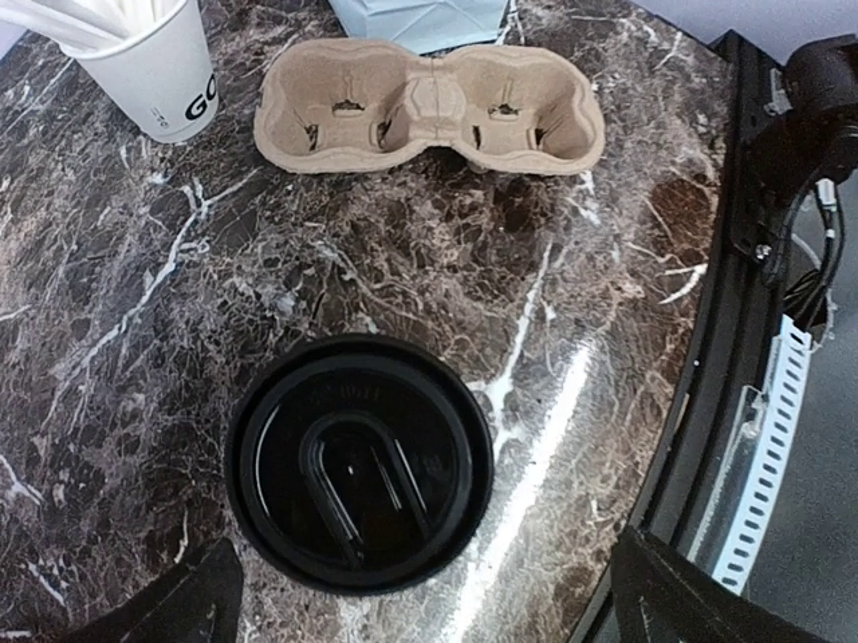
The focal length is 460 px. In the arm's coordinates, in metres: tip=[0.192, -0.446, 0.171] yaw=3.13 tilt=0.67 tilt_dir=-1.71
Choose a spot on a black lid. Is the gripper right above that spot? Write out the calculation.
Black lid: pixel (358, 448)
Spot straight below the gripper: (416, 534)
Offset right in the picture ≈ -0.017 m
Offset up in the picture ≈ 0.027 m
Picture right, in the arm's axes = (cos(yaw), sin(yaw)) = (cos(3.13), sin(3.13)) = (-1.000, 0.012)
Picture up, in the arm's axes = (-sin(yaw), cos(yaw)) = (-0.012, -1.000)
Move = offset right × picture right + offset up × picture up = -0.017 × (-1.000, 0.012) + 0.027 × (-0.012, -1.000) = (0.017, -0.027) m
Target = tip + move = (0.192, -0.446) + (0.017, -0.027) = (0.209, -0.473) m
Length of the move = √(0.017² + (-0.027)²) = 0.032 m
Lined up (within 0.02 m)? 0.032 ≥ 0.02, so no
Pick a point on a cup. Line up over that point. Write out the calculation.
Cup: pixel (156, 74)
Spot straight below the gripper: (416, 534)
Offset right in the picture ≈ -0.145 m
Offset up in the picture ≈ 0.223 m
Picture right, in the arm's axes = (cos(yaw), sin(yaw)) = (cos(3.13), sin(3.13)) = (-1.000, 0.012)
Picture up, in the arm's axes = (-sin(yaw), cos(yaw)) = (-0.012, -1.000)
Move = offset right × picture right + offset up × picture up = -0.145 × (-1.000, 0.012) + 0.223 × (-0.012, -1.000) = (0.142, -0.225) m
Target = tip + move = (0.192, -0.446) + (0.142, -0.225) = (0.334, -0.671) m
Length of the move = √(0.142² + (-0.225)²) = 0.266 m
Already lined up (within 0.02 m)? 0.266 ≥ 0.02, so no
